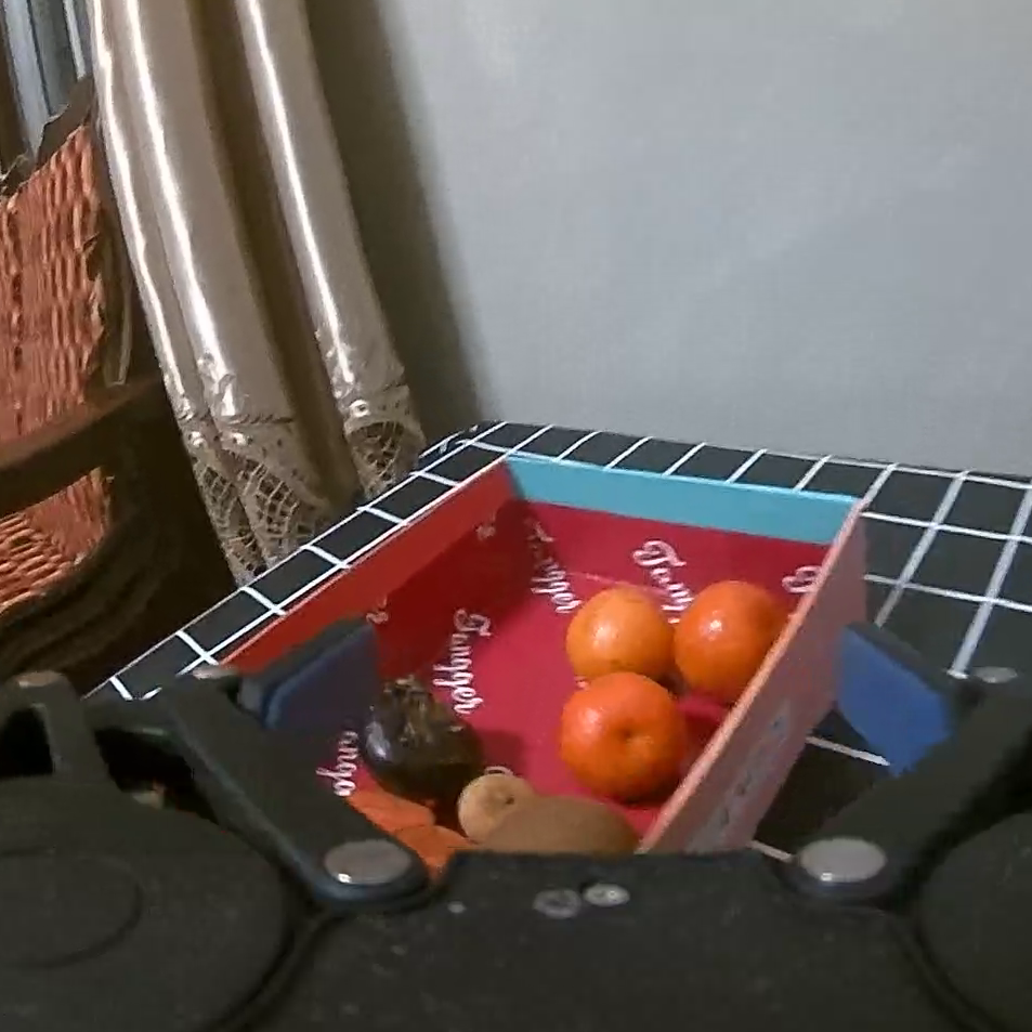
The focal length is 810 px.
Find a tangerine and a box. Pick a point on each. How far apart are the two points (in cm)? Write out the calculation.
Tangerine: pixel (623, 728), depth ≈ 23.3 cm
Box: pixel (466, 596), depth ≈ 34.8 cm
Difference across the image ≈ 6.9 cm
Depth difference = 34.8 - 23.3 = 11.5 cm
Distance = sqrt(difference across the image^2 + depth difference^2) = sqrt(6.9^2 + 11.5^2) = 13.4 cm
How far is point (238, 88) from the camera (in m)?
0.535
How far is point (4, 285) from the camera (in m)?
1.005
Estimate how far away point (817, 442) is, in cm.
48.0
